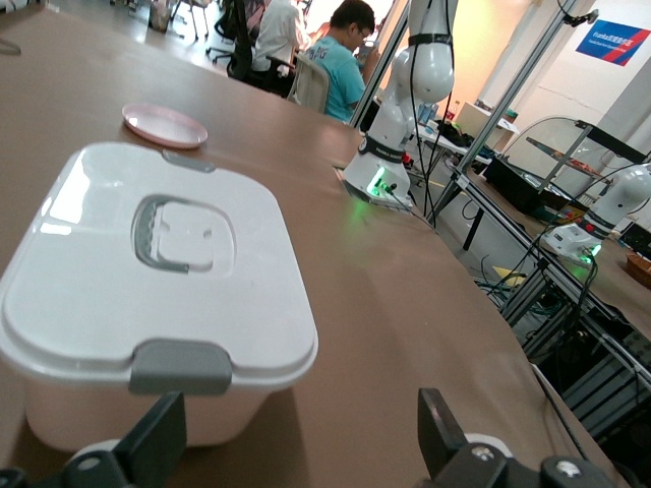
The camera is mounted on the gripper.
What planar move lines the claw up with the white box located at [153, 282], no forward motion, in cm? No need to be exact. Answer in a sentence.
Along its own axes, the gripper should go toward the white box located at [153, 282] by 13cm left and 2cm up.

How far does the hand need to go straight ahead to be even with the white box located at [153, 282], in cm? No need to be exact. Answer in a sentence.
The gripper's remaining advance to be level with the white box located at [153, 282] is 15cm.

